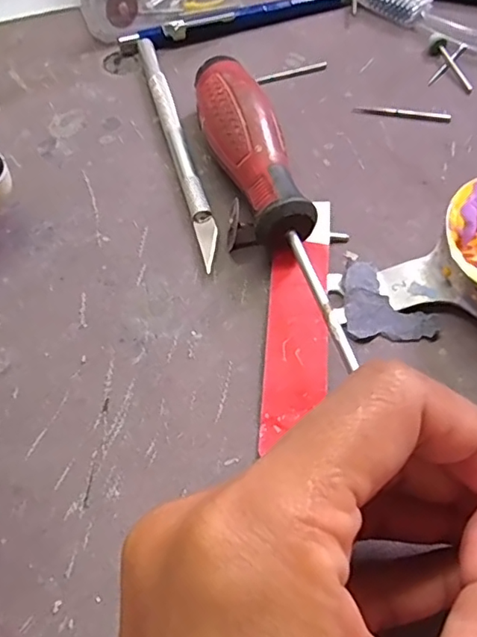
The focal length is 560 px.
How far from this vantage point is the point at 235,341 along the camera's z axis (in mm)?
188

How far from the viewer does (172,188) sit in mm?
224

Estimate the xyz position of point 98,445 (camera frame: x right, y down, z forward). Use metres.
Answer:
(-0.042, 0.038, 0.168)

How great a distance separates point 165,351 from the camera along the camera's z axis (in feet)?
0.611

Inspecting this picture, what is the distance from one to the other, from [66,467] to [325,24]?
25.2cm

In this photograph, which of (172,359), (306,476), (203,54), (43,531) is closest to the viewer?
(306,476)

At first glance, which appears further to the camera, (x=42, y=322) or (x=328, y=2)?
(x=328, y=2)

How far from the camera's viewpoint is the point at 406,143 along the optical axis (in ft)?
0.794

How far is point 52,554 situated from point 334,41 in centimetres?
26.0

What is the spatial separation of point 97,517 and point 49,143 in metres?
0.159

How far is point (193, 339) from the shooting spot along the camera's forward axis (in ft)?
0.618

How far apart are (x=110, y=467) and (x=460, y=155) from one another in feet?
0.628

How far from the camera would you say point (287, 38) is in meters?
0.282

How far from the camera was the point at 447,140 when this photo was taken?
24.4 cm

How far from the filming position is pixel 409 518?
0.455ft

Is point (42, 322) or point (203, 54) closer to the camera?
point (42, 322)

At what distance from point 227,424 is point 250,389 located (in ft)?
0.045

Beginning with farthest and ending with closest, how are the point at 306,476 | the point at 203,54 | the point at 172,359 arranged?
the point at 203,54, the point at 172,359, the point at 306,476

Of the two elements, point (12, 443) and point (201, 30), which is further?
point (201, 30)

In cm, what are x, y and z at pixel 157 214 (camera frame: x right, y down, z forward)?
(-3.2, -4.1, 21.8)

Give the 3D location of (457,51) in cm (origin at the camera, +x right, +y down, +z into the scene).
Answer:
(11.2, -13.6, 27.8)

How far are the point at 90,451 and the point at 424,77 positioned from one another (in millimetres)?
231

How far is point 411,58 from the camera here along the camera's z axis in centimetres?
27.7
